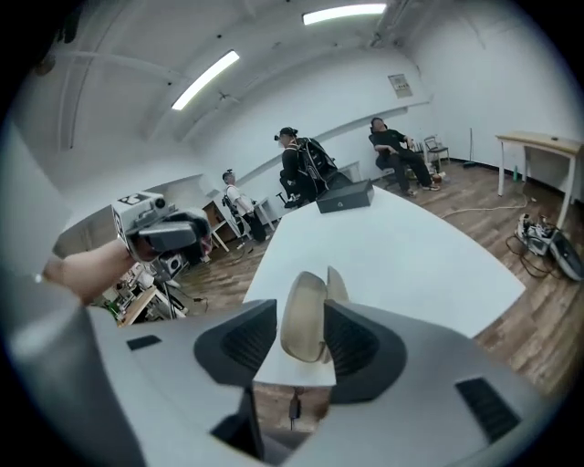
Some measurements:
I want to know how far the spot at (297, 244) is from the camera. Answer in m. Roughly is fine.
About 0.5 metres.

Assess if the spot at (255, 190) is at a larger distance from the camera than the spot at (226, 285). Return a boolean.
True

Can you estimate how far the spot at (172, 242) is from the spot at (255, 190), in m? Roughly is fine.
About 3.4 metres.

Please report the distance between the lens and the spot at (380, 232). Answer in m. Roughly is fine.
About 0.4 metres.

Compared to the spot at (238, 272), how much farther from the lens is the spot at (337, 134), in m? Roughly is fine.
About 0.4 metres.

What's the spatial distance between the spot at (226, 285) and the spot at (238, 272), in m? Roughly is fine.
About 0.3 metres.

